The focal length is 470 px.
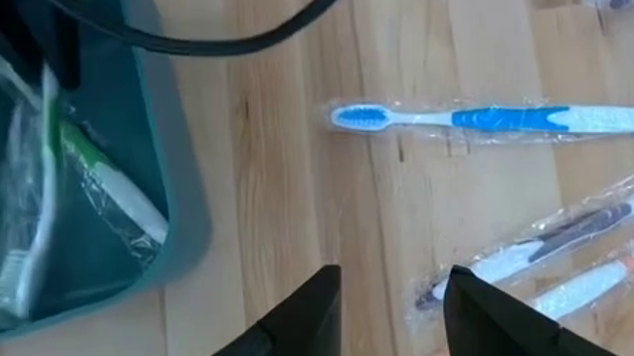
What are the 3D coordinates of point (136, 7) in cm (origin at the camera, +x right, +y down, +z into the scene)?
(-8.4, -8.0, 23.0)

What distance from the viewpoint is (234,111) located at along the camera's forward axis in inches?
10.73

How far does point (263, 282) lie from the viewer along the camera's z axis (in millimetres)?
251

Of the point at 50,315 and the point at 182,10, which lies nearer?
the point at 50,315

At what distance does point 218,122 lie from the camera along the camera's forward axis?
10.73 inches

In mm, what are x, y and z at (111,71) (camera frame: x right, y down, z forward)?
(-120, -62, 285)

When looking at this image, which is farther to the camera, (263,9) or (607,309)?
(263,9)

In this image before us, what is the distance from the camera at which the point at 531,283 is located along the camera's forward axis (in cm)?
23.2

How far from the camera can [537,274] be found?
9.13 inches

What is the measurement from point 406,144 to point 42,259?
208mm

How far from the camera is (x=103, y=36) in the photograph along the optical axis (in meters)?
0.290

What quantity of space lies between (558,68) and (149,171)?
0.771 feet

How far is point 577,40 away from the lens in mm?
254

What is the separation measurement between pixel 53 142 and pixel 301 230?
5.83 inches

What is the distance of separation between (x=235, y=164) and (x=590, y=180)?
0.631ft

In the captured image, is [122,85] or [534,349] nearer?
[534,349]

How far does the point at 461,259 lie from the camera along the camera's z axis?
239 millimetres

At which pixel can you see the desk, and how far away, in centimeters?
[280,218], 25.6 centimeters
